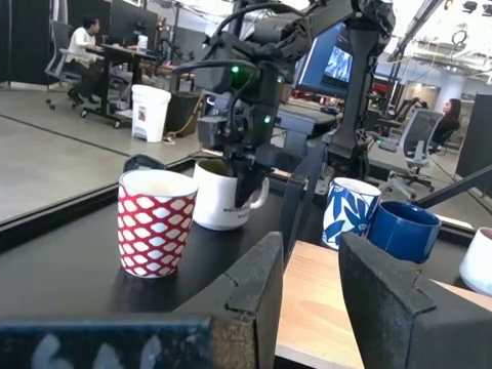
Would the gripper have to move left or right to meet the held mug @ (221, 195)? left
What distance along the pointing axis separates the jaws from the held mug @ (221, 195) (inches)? 15 in
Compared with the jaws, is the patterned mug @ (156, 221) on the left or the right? left
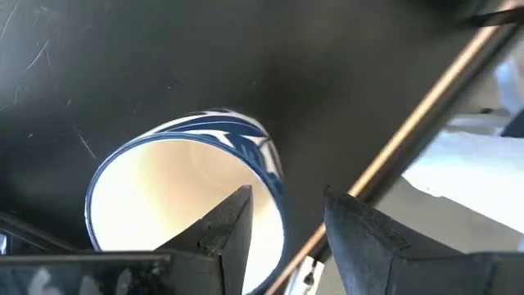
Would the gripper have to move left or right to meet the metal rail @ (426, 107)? right
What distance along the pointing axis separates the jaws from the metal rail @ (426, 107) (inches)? 4 in
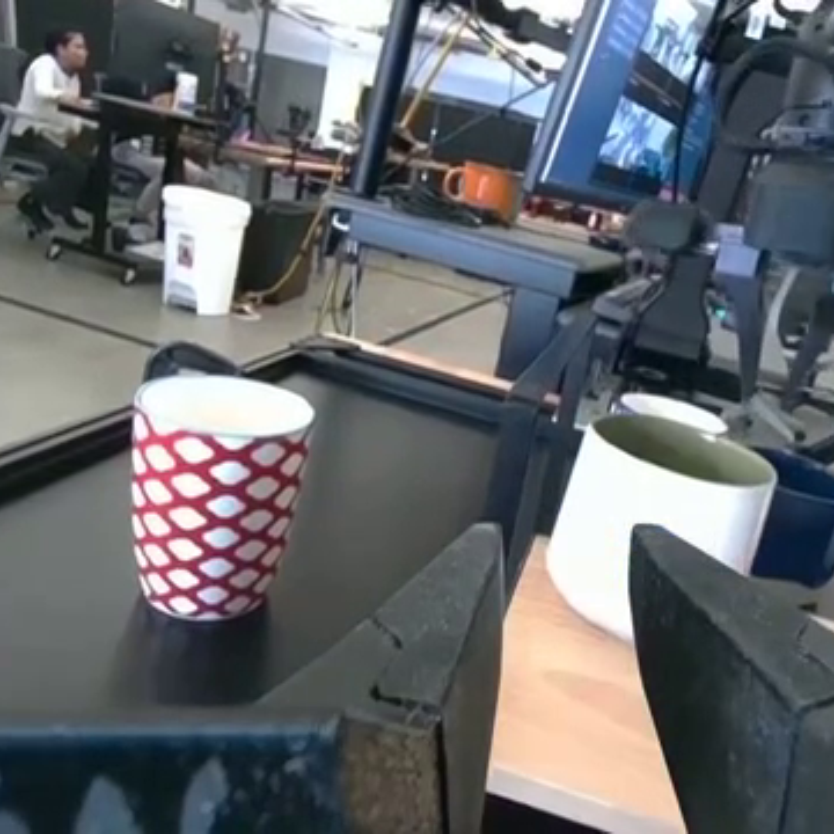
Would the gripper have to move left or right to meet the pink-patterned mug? left
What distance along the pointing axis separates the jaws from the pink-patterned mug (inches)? 9 in
